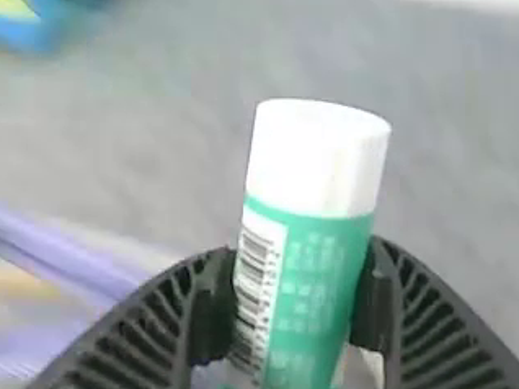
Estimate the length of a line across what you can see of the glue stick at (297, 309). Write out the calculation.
True span ≈ 2.0 cm
Opposite edges: (236, 300), (351, 318)
Span in the image = √((351 - 236)² + (318 - 300)²) = 116 px
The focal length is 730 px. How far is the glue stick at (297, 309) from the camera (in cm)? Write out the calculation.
Depth = focal length · true span / span in the image = 730 · 2.0 / 116 = 12.6 cm
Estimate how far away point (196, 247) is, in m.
0.400
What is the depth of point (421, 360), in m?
0.098
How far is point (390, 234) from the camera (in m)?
0.390
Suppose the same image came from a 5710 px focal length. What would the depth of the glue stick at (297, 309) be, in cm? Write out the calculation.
Depth = focal length · true span / span in the image = 5710 · 2.0 / 116 = 98.4 cm
